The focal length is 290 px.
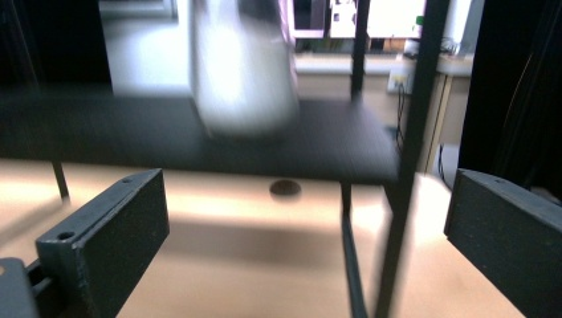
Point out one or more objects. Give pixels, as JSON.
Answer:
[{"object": "shelf board", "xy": [199, 142]}]

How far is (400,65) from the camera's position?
1201 mm
